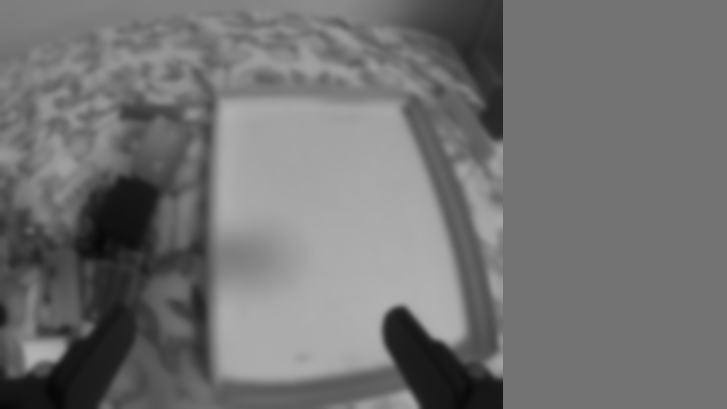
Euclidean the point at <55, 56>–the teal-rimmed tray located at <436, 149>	0.656 meters
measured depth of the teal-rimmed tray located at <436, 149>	0.268 meters
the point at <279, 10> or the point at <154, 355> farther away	the point at <279, 10>
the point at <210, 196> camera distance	0.239 meters
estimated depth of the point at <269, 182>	0.273 meters
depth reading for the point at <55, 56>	0.447 meters
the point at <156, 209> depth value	0.267 meters
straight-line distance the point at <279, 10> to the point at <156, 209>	0.420 meters
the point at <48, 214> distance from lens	0.271 meters
